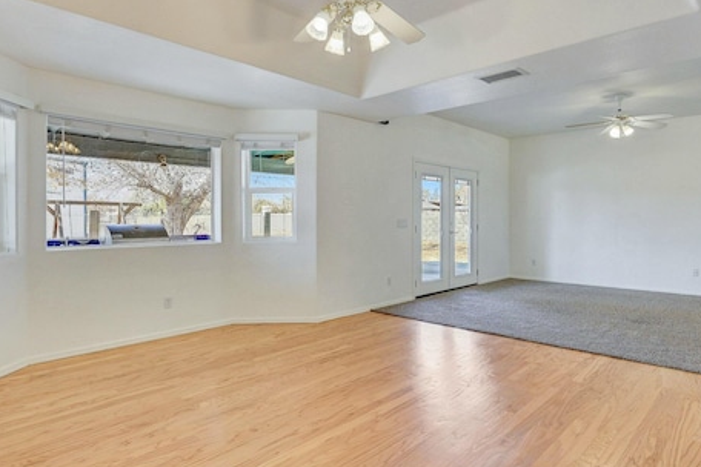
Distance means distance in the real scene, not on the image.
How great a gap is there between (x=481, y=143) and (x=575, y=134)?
1.60 metres

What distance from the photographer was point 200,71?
3.56 metres

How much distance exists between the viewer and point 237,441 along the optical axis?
2.39 m

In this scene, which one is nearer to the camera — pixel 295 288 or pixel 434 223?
pixel 295 288

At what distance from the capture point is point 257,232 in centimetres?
499

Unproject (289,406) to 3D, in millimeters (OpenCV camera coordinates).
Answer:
(-368, 1107, 2791)

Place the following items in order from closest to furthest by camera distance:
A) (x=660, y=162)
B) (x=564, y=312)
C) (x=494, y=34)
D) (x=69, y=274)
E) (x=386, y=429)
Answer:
1. (x=386, y=429)
2. (x=494, y=34)
3. (x=69, y=274)
4. (x=564, y=312)
5. (x=660, y=162)

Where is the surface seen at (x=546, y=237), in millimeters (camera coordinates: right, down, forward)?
(3627, 70, 7314)

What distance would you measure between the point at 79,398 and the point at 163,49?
245 centimetres

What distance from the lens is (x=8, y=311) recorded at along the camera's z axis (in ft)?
11.9

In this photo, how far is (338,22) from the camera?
2533 mm

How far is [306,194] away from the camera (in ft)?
16.0

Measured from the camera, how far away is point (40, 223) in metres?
3.86

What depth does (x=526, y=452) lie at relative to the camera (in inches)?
81.9

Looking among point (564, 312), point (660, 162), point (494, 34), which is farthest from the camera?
point (660, 162)

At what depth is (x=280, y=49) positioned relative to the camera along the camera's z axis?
349 centimetres

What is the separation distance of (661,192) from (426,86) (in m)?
4.75

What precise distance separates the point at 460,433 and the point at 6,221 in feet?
12.3

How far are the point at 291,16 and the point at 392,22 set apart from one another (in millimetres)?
1258

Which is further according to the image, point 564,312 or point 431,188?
point 431,188

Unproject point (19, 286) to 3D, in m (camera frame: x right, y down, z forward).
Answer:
(-2.59, 0.41, 3.72)

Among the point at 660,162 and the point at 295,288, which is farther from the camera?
the point at 660,162

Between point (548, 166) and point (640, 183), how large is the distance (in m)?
1.54
